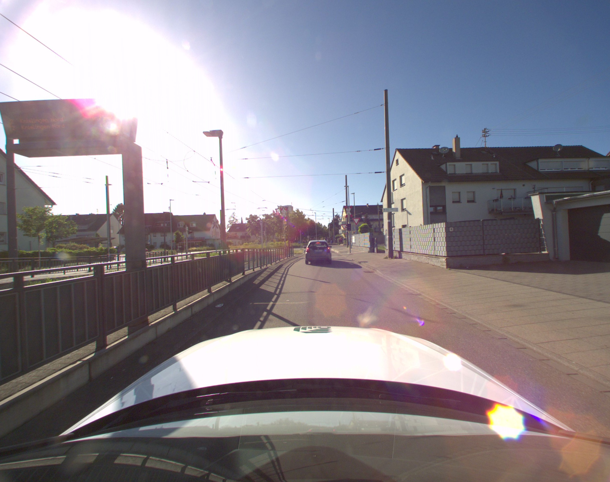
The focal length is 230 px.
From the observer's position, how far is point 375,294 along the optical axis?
6366mm

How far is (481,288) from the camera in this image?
20.1 feet

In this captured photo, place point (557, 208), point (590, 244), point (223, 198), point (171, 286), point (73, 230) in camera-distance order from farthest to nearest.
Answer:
point (73, 230) > point (557, 208) > point (590, 244) > point (223, 198) > point (171, 286)

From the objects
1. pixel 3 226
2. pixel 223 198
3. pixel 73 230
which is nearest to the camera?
pixel 223 198

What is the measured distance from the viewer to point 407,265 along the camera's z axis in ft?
36.3

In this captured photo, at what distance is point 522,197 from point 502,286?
23463 millimetres

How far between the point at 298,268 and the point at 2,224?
2954 centimetres

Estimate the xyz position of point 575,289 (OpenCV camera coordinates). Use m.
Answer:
(6.06, 1.12, 5.19)

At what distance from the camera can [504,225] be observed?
9.71 metres

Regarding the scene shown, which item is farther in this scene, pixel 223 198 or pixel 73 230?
pixel 73 230

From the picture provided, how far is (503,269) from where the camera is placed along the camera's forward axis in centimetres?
839

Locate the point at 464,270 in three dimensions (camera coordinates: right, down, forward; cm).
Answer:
(589, 116, 866)

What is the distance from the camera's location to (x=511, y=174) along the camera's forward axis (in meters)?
22.4

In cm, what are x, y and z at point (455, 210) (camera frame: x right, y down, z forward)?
(1409, -274, 2205)

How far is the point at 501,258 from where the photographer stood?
9577 mm

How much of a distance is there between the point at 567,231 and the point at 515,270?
4078mm

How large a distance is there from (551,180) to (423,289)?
1070 inches

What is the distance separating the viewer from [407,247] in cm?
1349

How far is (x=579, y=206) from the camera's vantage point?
29.0 feet

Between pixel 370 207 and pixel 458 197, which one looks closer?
pixel 458 197

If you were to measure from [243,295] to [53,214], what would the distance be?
21373mm

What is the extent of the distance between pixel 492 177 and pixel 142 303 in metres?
28.4

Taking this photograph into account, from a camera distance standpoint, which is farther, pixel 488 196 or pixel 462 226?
pixel 488 196
